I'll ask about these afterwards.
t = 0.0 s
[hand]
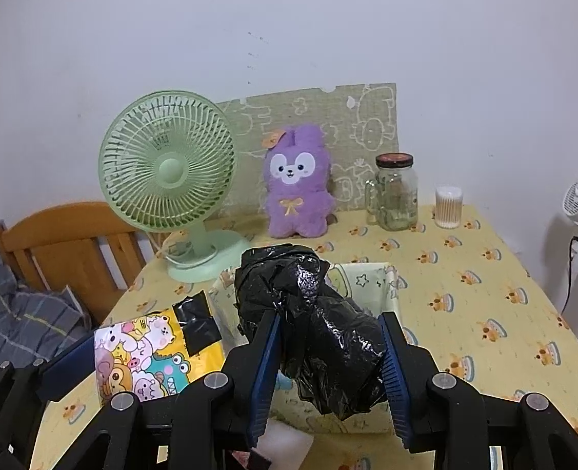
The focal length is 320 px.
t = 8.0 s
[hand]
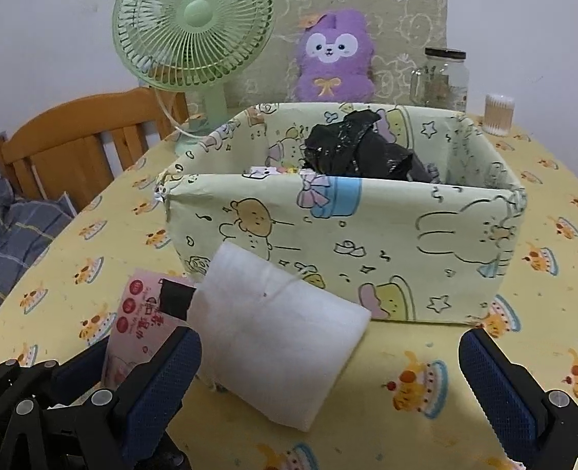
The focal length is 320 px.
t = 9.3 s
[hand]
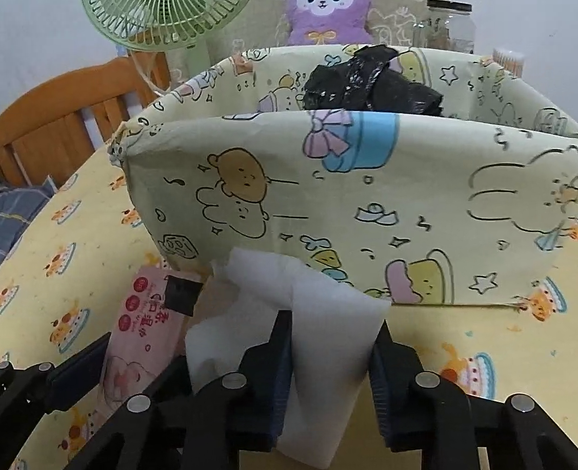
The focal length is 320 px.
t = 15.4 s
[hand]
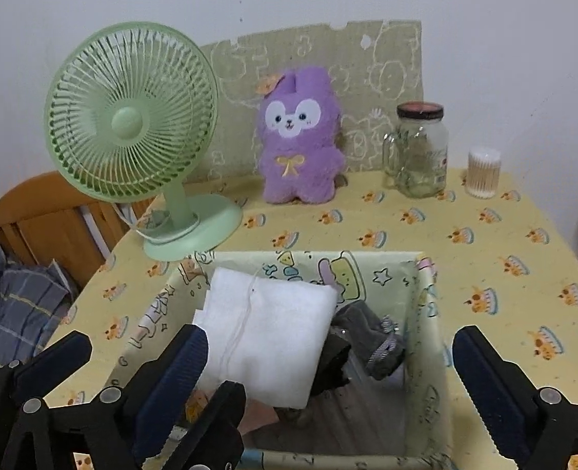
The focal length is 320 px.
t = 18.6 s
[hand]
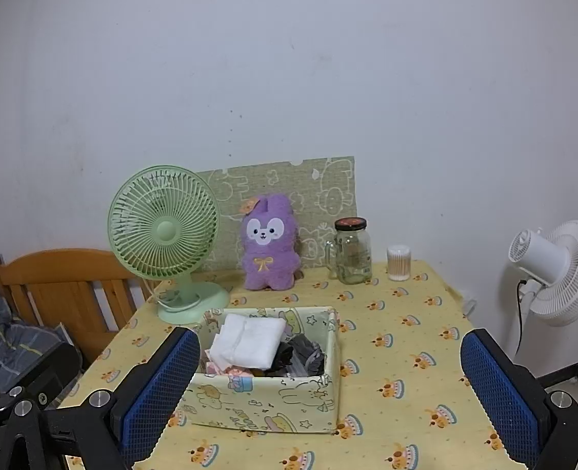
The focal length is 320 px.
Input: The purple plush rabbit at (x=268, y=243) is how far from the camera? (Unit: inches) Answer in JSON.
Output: {"value_in": 28.0}
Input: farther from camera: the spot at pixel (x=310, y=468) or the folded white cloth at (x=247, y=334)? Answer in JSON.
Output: {"value": "folded white cloth at (x=247, y=334)"}
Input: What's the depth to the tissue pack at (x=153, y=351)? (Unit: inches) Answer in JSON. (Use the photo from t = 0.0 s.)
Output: {"value_in": 5.2}
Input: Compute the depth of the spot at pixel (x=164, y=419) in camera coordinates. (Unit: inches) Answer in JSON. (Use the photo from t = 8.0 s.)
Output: {"value_in": 3.2}
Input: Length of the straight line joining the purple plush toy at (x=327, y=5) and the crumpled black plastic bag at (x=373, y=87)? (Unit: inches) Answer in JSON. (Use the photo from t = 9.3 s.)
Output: {"value_in": 14.3}
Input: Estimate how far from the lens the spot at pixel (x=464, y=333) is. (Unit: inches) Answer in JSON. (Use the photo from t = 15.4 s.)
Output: {"value_in": 3.6}
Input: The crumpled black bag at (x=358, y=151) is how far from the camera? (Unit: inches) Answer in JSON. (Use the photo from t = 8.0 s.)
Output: {"value_in": 7.8}
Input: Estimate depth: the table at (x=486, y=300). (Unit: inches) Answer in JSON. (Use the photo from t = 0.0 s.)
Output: {"value_in": 14.3}
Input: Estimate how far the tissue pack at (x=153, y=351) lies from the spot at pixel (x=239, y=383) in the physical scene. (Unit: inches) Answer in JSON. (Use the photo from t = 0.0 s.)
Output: {"value_in": 2.9}
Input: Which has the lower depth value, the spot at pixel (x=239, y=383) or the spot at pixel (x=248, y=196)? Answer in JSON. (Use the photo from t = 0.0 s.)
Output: {"value": "spot at pixel (x=239, y=383)"}
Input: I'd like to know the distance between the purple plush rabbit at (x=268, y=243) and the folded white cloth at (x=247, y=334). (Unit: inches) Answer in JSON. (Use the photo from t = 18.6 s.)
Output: {"value_in": 13.6}
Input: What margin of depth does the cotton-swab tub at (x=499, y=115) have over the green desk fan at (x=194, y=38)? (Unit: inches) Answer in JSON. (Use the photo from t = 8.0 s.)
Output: {"value_in": 4.3}
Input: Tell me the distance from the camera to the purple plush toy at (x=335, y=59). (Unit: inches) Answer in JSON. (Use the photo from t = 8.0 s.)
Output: {"value_in": 18.3}
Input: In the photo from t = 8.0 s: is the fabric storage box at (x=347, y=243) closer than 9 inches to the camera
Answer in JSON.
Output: {"value": true}
